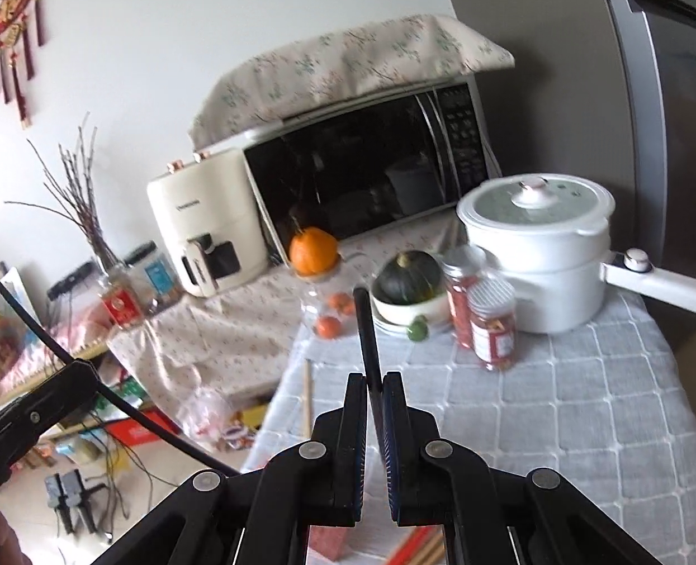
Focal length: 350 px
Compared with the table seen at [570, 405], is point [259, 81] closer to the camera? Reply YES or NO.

NO

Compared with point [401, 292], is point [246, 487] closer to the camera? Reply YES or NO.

YES

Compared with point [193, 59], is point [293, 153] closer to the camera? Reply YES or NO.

YES

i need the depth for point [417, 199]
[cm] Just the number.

66.0

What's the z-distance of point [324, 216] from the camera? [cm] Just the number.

64.6

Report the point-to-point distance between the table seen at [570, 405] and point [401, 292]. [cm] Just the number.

29.8

